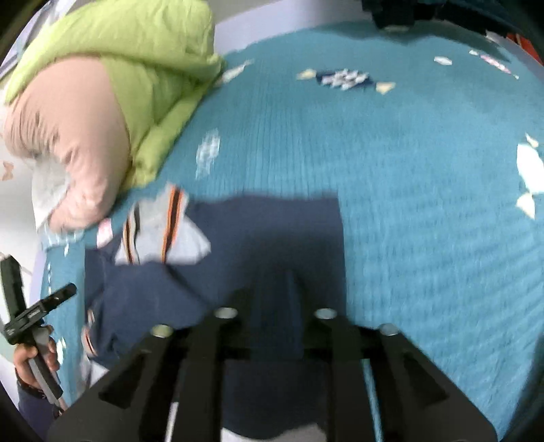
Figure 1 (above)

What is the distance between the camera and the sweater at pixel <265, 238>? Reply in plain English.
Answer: About 0.192 metres from the camera.
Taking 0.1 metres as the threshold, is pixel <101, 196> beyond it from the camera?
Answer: Yes.
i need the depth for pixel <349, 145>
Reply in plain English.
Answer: 0.211 metres.
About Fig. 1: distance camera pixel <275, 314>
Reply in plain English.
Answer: It's 0.155 metres away.
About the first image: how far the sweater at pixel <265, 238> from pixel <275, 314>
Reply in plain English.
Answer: They're about 0.069 metres apart.
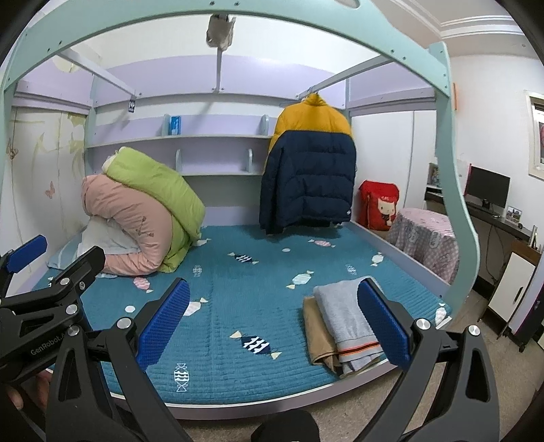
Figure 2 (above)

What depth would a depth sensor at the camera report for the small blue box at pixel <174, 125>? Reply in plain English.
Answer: That's 1.091 metres.
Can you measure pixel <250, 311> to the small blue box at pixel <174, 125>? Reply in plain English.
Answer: ~1.117 metres
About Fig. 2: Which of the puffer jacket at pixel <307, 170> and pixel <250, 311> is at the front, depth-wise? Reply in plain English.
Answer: Looks like pixel <250, 311>.
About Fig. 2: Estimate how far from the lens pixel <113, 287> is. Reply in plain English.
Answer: Somewhere near 0.677 metres.
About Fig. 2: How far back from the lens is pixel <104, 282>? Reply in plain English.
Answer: 0.694 metres from the camera.
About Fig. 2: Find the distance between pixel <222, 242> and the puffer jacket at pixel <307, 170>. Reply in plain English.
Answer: About 0.644 metres, straight-line.
